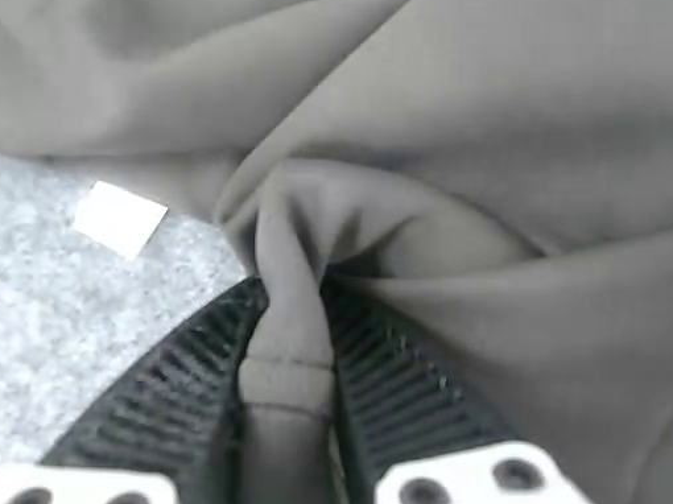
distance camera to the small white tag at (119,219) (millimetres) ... 124
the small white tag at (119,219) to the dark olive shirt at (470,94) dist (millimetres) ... 79
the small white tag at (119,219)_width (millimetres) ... 15
